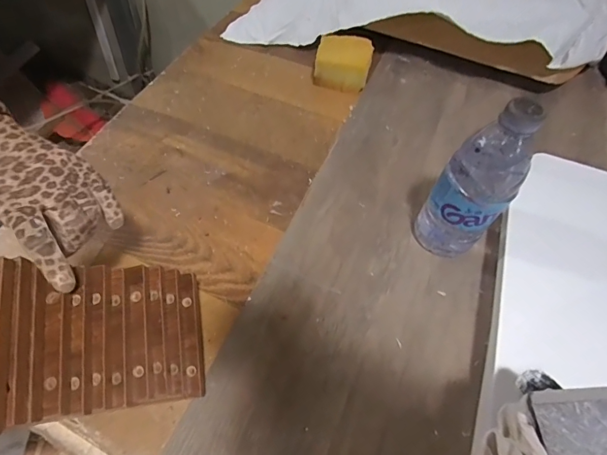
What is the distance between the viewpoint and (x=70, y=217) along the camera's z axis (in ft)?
0.945

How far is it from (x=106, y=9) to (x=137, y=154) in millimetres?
1245

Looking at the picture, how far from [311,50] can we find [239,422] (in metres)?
0.611

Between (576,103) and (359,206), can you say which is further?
(576,103)

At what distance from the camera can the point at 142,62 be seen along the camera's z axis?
146.2cm

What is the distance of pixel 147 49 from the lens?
1.437 metres

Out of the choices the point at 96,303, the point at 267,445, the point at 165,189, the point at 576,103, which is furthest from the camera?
the point at 576,103

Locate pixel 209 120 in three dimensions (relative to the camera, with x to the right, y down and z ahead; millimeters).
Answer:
(-146, -165, 585)

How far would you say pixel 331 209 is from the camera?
506mm

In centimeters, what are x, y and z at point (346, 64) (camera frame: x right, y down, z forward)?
(6.3, -25.0, 60.3)

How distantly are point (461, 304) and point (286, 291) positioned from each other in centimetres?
19.5

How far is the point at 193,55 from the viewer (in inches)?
27.27

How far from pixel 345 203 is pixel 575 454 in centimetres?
32.9

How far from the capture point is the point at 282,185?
53.0cm

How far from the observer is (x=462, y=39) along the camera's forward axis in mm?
628

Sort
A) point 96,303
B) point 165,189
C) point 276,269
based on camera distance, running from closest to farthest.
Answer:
point 96,303, point 276,269, point 165,189

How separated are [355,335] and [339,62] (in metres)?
0.411

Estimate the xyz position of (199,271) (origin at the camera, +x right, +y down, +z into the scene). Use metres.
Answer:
(-0.121, 0.052, 0.442)

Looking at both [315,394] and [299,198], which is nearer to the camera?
[315,394]

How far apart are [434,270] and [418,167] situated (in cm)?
16.7

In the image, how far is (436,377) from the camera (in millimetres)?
400

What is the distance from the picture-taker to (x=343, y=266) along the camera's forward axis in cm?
46.3

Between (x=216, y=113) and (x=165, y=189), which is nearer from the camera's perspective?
(x=165, y=189)
